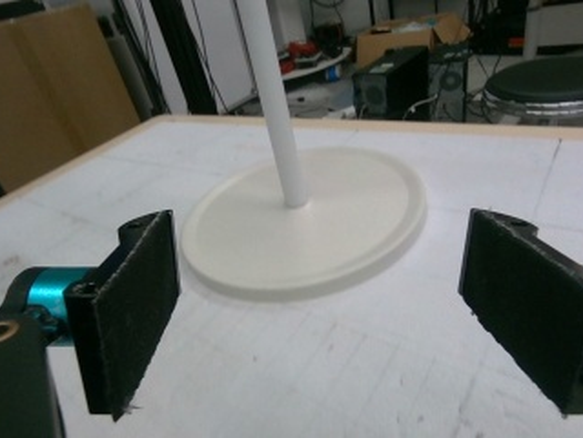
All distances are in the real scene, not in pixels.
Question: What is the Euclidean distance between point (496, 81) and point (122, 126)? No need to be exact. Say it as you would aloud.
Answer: one hundred eighty-one centimetres

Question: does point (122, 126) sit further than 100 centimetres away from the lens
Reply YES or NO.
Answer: YES

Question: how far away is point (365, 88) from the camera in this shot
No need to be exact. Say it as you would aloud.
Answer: one hundred sixty-seven centimetres

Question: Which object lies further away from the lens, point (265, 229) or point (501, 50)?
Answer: point (501, 50)

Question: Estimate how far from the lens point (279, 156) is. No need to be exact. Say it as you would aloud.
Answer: thirty-one centimetres

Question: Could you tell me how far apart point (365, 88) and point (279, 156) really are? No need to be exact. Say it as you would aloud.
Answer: one hundred forty-seven centimetres

